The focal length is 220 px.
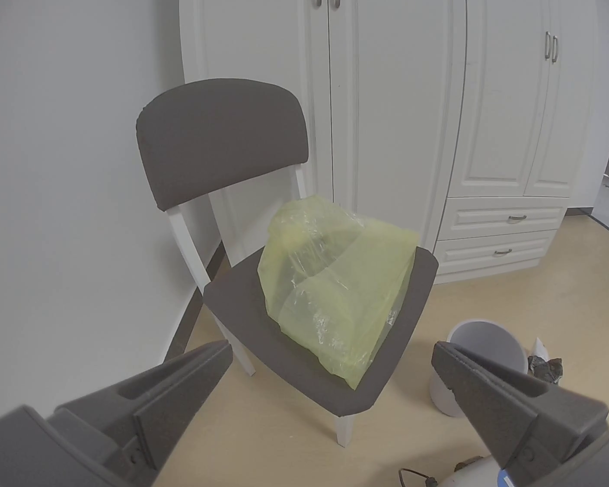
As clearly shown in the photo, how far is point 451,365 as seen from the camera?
0.235ft

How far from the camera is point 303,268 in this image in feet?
1.009

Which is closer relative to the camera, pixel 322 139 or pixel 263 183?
pixel 322 139

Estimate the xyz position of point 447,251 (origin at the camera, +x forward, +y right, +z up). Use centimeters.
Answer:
(80.0, 57.6, -3.5)

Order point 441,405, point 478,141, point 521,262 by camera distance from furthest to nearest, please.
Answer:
point 521,262 > point 478,141 > point 441,405

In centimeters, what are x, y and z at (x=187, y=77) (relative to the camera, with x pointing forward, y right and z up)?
(49.1, -33.3, 44.3)

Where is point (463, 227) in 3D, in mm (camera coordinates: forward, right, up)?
(733, 608, 59)

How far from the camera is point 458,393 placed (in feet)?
0.211

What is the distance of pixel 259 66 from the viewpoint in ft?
1.577

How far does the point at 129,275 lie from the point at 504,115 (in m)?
1.273

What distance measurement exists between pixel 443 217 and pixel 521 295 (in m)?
0.631

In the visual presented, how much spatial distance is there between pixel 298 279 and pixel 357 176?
18.40 inches

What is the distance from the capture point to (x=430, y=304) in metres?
0.840

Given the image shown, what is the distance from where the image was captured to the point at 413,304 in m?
0.347

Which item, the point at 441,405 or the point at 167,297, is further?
the point at 167,297

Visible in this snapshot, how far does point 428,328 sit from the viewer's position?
75.0 cm

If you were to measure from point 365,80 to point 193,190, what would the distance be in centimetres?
50.0

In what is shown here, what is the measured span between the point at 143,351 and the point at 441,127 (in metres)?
1.132

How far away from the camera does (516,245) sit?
77.9cm

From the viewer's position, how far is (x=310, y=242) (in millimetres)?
358

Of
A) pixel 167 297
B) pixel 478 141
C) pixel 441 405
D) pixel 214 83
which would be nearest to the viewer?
pixel 214 83

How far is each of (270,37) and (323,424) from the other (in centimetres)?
104.9

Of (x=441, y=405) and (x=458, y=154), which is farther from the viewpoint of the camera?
(x=458, y=154)
